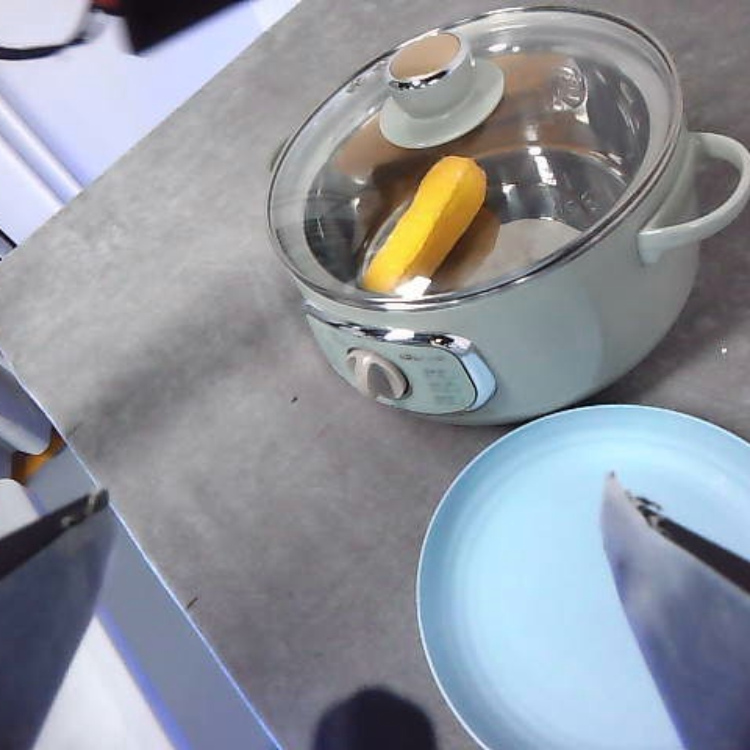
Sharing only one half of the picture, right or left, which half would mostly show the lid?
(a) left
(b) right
(b) right

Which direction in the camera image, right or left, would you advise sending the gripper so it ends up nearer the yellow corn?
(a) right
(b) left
(a) right

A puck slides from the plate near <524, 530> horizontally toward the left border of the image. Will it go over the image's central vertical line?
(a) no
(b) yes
(b) yes

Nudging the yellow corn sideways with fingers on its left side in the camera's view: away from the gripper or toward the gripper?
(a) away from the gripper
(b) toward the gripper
(a) away from the gripper

